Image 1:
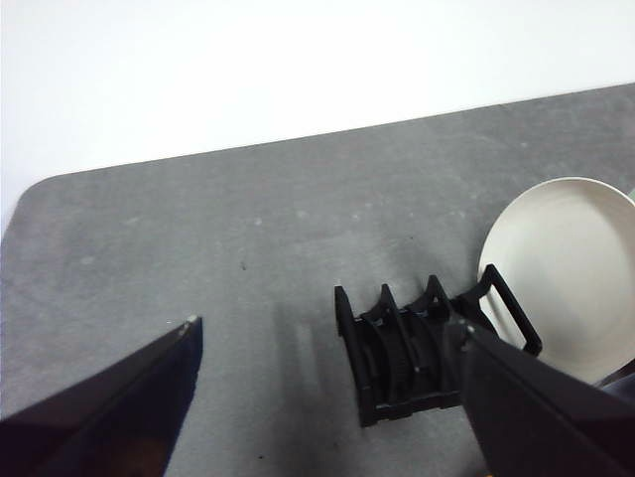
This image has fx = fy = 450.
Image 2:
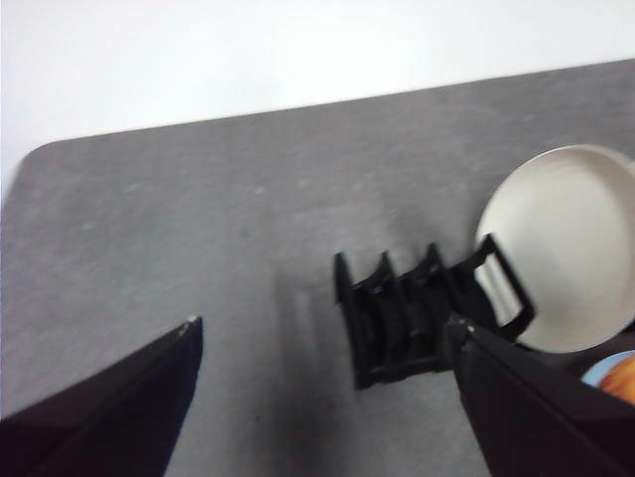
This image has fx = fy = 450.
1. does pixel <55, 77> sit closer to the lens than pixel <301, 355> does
No
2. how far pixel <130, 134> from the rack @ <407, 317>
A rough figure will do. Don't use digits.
Fifty-nine centimetres
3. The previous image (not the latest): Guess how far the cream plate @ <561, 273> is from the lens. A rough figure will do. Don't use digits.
Forty-seven centimetres
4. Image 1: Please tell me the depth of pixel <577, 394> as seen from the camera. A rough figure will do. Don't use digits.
Nine centimetres
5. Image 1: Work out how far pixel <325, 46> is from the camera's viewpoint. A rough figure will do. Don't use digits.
Seventy-three centimetres
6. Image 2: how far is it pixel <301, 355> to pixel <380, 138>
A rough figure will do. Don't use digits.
Forty-one centimetres
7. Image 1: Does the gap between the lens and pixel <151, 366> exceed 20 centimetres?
No
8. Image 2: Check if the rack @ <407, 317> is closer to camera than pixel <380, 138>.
Yes
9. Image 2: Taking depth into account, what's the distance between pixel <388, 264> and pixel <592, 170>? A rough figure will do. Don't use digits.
Twenty-two centimetres
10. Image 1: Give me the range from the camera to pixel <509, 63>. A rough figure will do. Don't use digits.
Eighty-two centimetres
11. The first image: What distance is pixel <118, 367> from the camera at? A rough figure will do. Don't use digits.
Ten centimetres
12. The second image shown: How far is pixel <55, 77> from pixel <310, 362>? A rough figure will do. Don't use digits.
Sixty centimetres
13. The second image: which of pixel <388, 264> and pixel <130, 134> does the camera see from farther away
Pixel <130, 134>
